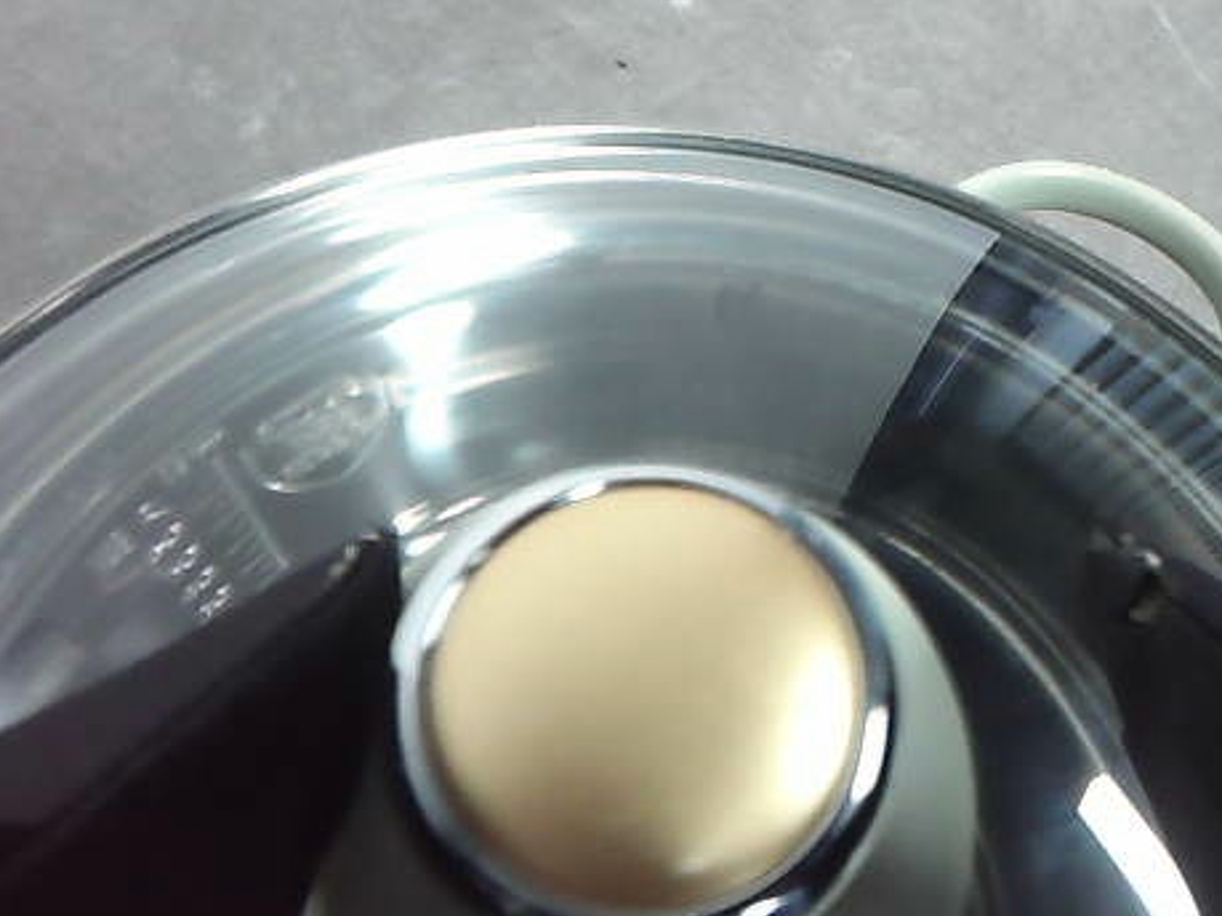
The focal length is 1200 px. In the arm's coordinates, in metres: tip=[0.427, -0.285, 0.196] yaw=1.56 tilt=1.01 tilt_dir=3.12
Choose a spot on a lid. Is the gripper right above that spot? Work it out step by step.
Lid: pixel (413, 334)
Going straight down, the gripper lands at: (743, 565)
Error right in the picture ≈ -0.055 m
Error up in the picture ≈ 0.063 m
Picture right, in the arm's axes = (cos(yaw), sin(yaw)) = (cos(1.56), sin(1.56)) = (0.011, 1.000)
Picture up, in the arm's axes = (-sin(yaw), cos(yaw)) = (-1.000, 0.011)
Move = error right × picture right + error up × picture up = -0.055 × (0.011, 1.000) + 0.063 × (-1.000, 0.011) = (-0.064, -0.054) m
Target = tip + move = (0.427, -0.285) + (-0.064, -0.054) = (0.363, -0.339) m
Distance to move = √((-0.064)² + (-0.054)²) = 0.084 m
Lined up (within 0.02 m)? 0.084 ≥ 0.02, so no
